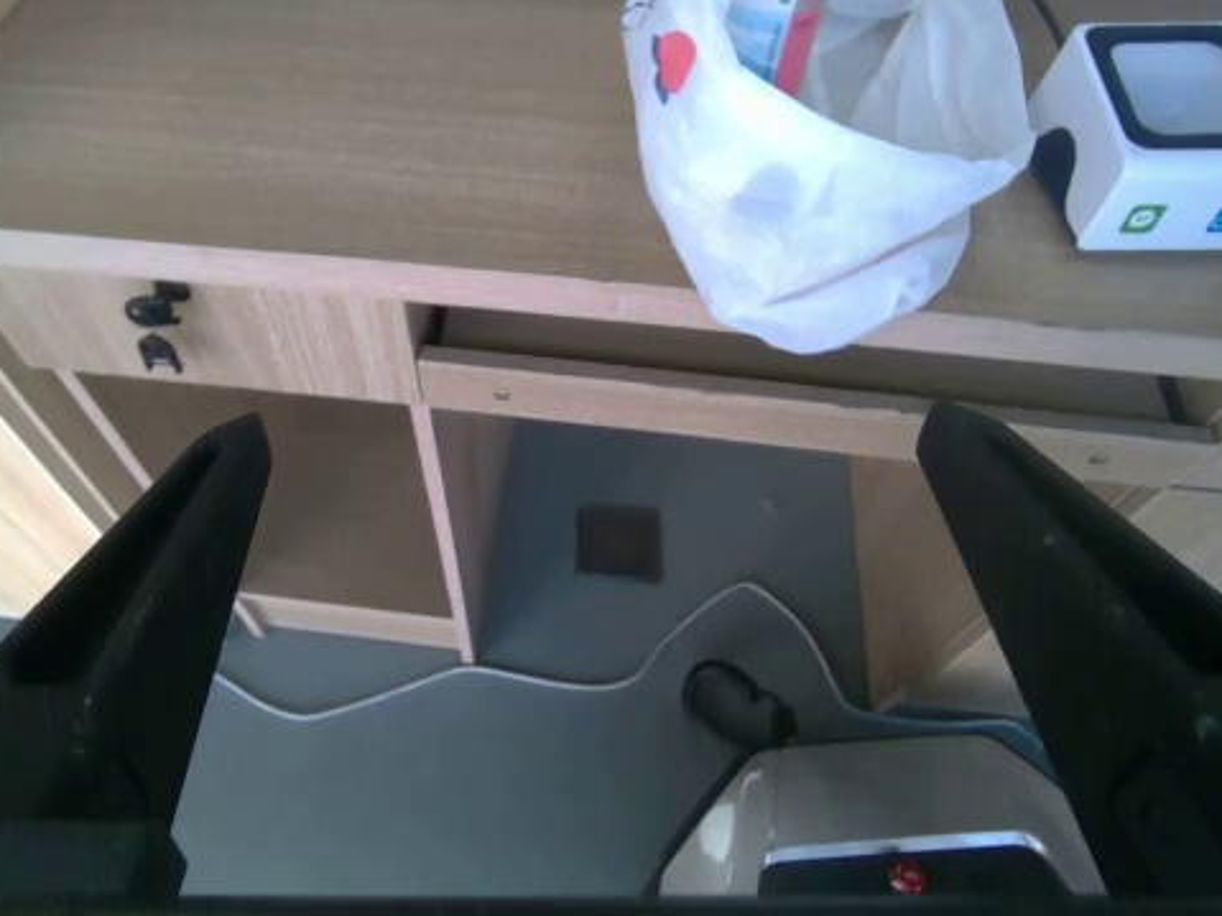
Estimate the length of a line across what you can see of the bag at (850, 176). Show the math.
Real span: about 17.0 cm
Endpoints: (646, 176), (1014, 176)
Span in pixels = 1014 - 646 = 368 px
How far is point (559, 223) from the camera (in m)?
0.441
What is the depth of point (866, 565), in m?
1.031
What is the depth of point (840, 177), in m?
0.336
